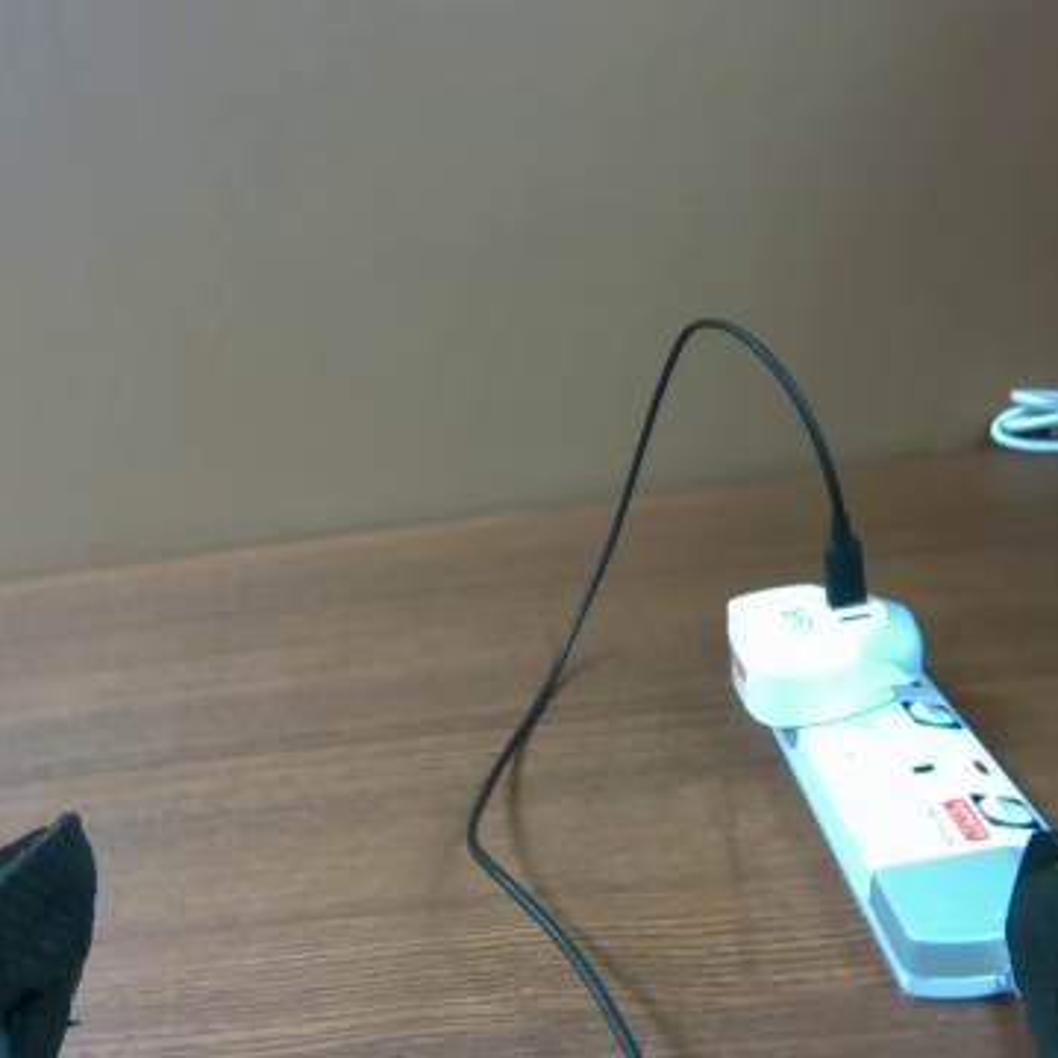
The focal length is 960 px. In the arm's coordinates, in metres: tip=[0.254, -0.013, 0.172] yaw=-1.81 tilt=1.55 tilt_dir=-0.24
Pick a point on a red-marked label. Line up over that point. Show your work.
Red-marked label: at (962, 809)
Spot straight below the gripper: below the picture
Error right in the picture: about 0.113 m
Error up in the picture: about 0.169 m
Picture right, in the arm's axes = (cos(yaw), sin(yaw)) = (cos(-1.81), sin(-1.81)) = (-0.237, -0.972)
Picture up, in the arm's axes = (-sin(yaw), cos(yaw)) = (0.972, -0.237)
Move = error right * picture right + error up * picture up = 0.113 * (-0.237, -0.972) + 0.169 * (0.972, -0.237) = (0.137, -0.150) m
Target = tip + move = (0.254, -0.013) + (0.137, -0.150) = (0.391, -0.163) m
Distance to move = sqrt(0.137^2 + (-0.150)^2) = 0.203 m
Already lined up (within 0.02 m)? 0.203 >= 0.02, so no
